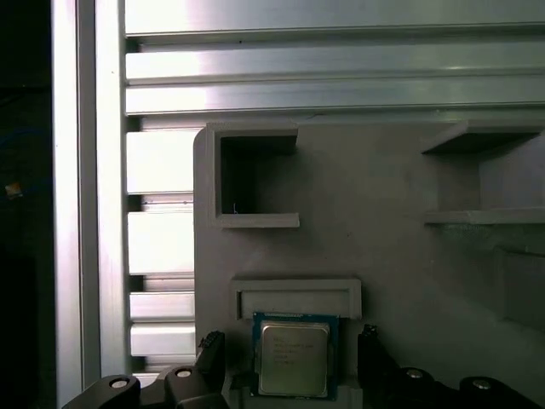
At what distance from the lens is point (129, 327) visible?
0.168 m

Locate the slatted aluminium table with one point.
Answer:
(163, 239)

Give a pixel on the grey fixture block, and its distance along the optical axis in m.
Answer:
[383,170], 0.159 m

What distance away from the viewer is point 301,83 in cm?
16.8

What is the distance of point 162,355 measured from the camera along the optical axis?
167 millimetres

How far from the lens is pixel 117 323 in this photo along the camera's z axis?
0.549ft

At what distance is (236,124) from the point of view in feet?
0.408

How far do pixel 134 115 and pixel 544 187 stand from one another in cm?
17.9

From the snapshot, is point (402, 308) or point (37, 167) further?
point (37, 167)

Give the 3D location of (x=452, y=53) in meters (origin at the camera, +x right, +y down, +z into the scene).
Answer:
(0.091, -0.078, 0.167)

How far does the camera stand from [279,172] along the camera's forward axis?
16.0cm

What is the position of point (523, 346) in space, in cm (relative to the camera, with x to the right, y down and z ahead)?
(11.9, 6.5, 15.7)

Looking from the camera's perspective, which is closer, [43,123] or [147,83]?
[147,83]

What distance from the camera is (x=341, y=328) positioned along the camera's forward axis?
154 mm

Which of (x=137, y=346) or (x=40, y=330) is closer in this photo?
(x=137, y=346)

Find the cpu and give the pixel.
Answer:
[291, 359]

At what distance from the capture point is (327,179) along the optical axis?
0.159m

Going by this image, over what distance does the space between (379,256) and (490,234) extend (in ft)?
0.176

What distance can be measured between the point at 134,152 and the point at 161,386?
10.8 centimetres

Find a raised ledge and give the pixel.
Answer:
(295, 298)

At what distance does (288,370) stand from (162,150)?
0.388ft
